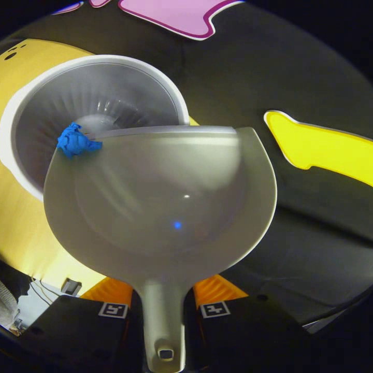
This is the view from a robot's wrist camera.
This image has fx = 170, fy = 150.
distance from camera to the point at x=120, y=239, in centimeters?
14.0
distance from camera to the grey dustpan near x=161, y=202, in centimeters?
16.3
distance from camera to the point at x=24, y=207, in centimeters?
26.3
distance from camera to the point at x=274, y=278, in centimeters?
45.0
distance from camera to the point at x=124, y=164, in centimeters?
16.0
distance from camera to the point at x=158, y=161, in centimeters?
16.4
